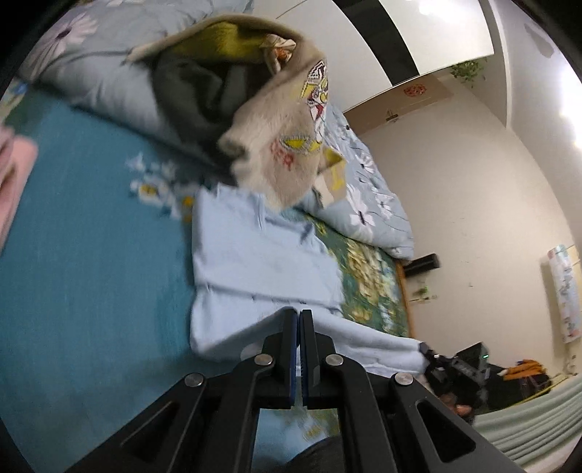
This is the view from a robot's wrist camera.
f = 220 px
estimated depth of the spot at [294, 238]: 18.5 in.
camera-nearest of the spot at [170, 226] and the spot at [173, 347]: The spot at [173, 347].
farther object (the spot at [198, 81] | the spot at [447, 320]): The spot at [447, 320].
